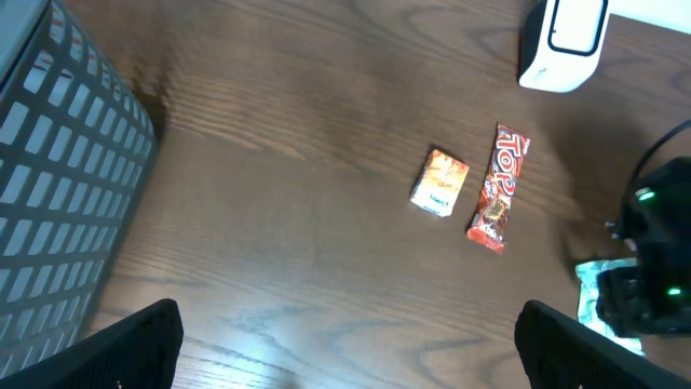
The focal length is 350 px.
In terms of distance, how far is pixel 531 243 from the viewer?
1.595 ft

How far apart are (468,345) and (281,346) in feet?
0.791

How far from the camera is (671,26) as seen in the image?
561mm

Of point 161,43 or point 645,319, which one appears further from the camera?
point 161,43

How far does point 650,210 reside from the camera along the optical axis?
30.3 cm

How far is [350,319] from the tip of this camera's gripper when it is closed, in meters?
0.373

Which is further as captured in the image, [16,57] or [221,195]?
[221,195]

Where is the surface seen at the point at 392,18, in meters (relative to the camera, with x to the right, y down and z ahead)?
(0.067, -0.262, 0.521)

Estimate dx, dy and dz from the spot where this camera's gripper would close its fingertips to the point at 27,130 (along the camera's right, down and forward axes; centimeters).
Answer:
(-20.6, -7.5, 12.9)

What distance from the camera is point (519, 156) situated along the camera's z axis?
485mm

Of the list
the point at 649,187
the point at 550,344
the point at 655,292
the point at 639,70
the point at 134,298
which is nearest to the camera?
the point at 550,344

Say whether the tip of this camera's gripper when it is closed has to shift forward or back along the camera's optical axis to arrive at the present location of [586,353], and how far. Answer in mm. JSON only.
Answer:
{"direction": "back", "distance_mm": 27}

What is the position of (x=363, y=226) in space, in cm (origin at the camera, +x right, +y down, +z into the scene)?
(2.1, 4.2, 46.7)

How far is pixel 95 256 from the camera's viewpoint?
1.219 feet

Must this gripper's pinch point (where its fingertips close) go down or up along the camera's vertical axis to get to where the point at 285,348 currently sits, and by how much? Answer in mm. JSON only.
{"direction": "down", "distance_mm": 157}

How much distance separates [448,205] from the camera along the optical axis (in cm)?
45.6

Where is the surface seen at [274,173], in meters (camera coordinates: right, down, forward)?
(-0.097, -0.028, 0.466)

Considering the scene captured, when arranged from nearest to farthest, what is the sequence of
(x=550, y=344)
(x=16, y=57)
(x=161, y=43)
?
1. (x=550, y=344)
2. (x=16, y=57)
3. (x=161, y=43)

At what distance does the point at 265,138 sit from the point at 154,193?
0.157m

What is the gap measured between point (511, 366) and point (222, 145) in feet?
1.574

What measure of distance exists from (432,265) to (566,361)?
403 mm

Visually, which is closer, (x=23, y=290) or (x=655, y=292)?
(x=23, y=290)

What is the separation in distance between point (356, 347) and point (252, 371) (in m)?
0.132

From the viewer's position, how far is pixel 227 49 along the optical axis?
488mm

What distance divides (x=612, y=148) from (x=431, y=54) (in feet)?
1.010

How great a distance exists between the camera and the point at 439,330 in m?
0.456

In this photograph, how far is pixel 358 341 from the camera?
44.4cm
